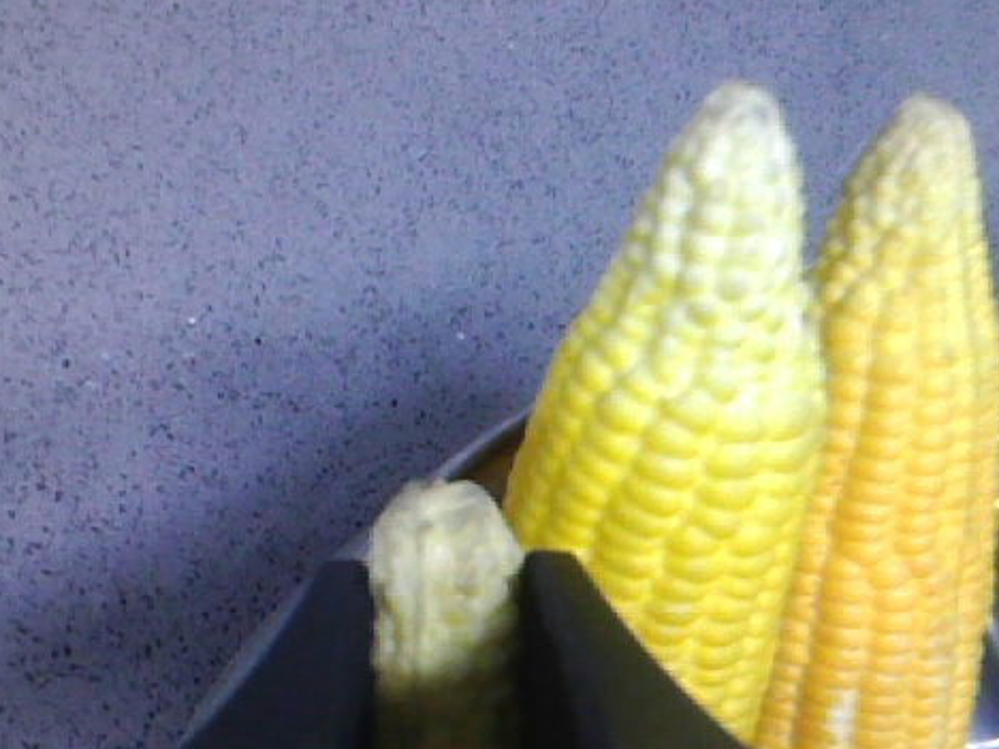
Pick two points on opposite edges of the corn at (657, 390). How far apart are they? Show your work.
Physical size ≈ 3.7 cm
Endpoints: (549, 367), (820, 427)
Size in the image = √((820 − 549)² + (427 − 367)²) = 278 px
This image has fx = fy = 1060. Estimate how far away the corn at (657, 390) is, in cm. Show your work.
Distance from the camera = focal length × physical size / size in the image = 1060 × 3.7 / 278 = 14.1 cm
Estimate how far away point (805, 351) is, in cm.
13.7
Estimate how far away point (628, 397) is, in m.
0.136
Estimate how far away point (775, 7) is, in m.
0.481
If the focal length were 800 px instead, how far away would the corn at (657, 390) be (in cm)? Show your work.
Distance from the camera = focal length × physical size / size in the image = 800 × 3.7 / 278 = 10.6 cm
